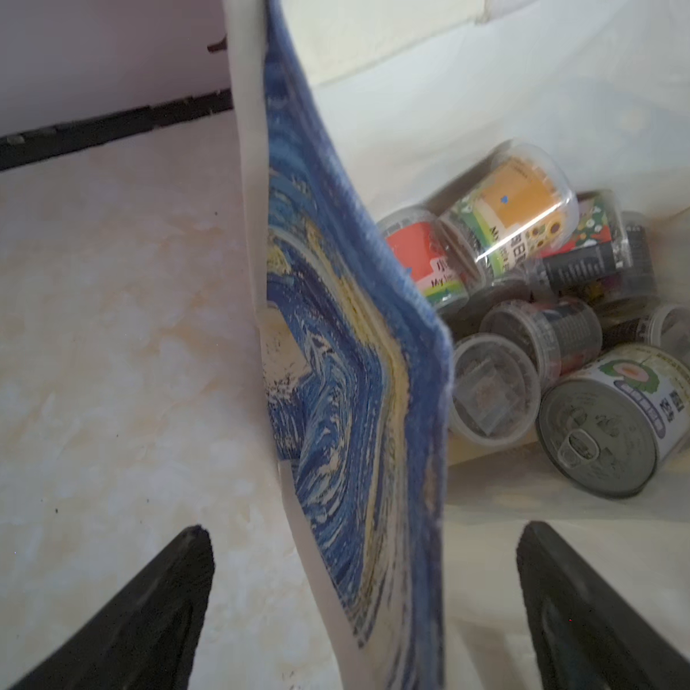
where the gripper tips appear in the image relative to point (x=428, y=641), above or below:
above
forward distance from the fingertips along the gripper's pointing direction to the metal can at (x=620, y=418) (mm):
126
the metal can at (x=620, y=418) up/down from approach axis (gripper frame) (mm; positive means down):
63
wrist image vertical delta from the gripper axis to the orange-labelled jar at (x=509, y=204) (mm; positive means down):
-48
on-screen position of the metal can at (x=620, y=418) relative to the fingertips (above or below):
above
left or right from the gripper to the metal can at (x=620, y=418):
right
